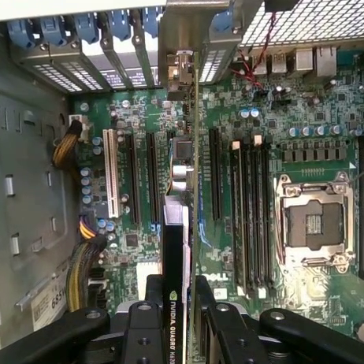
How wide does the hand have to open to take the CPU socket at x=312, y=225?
roughly 2.9 inches

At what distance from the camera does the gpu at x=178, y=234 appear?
roughly 5.2 inches

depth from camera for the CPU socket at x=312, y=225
roughly 12.0 inches

